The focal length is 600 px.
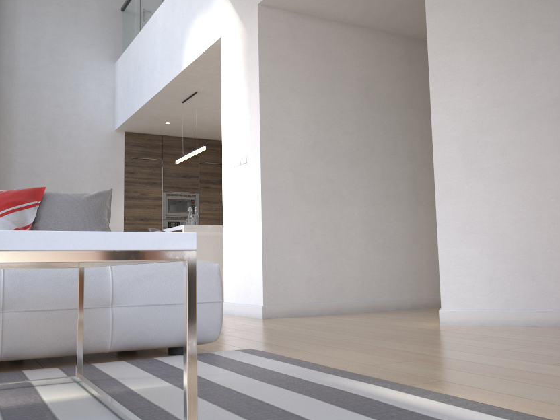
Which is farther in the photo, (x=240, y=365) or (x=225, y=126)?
(x=225, y=126)

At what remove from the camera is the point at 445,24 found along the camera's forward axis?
3900 millimetres

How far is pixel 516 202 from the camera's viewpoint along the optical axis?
145 inches

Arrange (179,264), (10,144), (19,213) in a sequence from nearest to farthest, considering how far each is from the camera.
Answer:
(179,264) < (19,213) < (10,144)

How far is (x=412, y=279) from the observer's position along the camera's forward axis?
529cm

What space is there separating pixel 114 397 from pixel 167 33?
18.9ft

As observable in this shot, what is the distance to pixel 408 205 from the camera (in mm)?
5347

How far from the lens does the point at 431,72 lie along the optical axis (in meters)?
3.90

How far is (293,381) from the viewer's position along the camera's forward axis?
75.6 inches

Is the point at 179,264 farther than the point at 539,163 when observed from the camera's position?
No

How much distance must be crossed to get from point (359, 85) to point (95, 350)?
3.55 m

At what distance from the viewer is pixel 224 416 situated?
1484 mm

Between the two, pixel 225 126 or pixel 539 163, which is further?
pixel 225 126

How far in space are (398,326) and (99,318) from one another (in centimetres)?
203

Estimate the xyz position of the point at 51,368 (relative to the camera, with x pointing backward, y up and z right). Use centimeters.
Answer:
(-231, -61, -88)

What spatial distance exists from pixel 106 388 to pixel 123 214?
7.27m

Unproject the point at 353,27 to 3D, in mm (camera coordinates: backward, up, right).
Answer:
(-5244, 1607, 650)

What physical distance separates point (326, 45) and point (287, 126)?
845mm

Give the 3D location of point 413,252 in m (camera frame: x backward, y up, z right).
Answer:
(-5.32, -0.38, 1.19)

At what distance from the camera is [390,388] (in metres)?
1.79

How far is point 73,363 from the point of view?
249cm

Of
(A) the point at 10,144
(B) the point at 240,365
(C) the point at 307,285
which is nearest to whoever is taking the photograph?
(B) the point at 240,365

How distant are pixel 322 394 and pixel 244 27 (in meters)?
3.89
